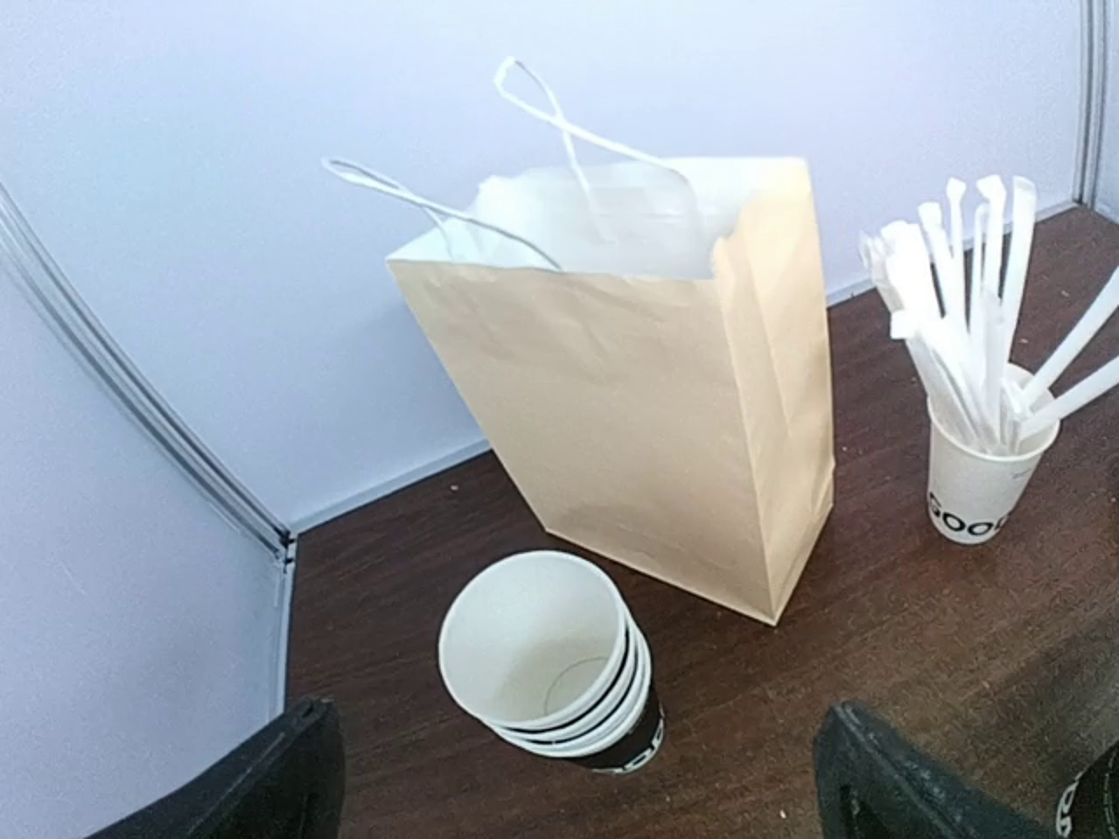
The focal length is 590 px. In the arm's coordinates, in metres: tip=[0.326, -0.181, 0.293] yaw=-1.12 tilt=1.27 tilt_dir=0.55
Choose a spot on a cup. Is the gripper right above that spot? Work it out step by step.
Cup: at (546, 659)
Spot straight below the gripper: below the image
Gap right in the image ≈ -0.082 m
Gap up in the image ≈ 0.120 m
Image right, in the arm's axes = (cos(yaw), sin(yaw)) = (cos(-1.12), sin(-1.12)) = (0.436, -0.900)
Image up, in the arm's axes = (-sin(yaw), cos(yaw)) = (0.900, 0.436)
Move = gap right × image right + gap up × image up = -0.082 × (0.436, -0.900) + 0.120 × (0.900, 0.436) = (0.072, 0.126) m
Target = tip + move = (0.326, -0.181) + (0.072, 0.126) = (0.398, -0.055) m
Length of the move = √(0.072² + 0.126²) = 0.145 m
Lined up (within 0.02 m)? 0.145 ≥ 0.02, so no
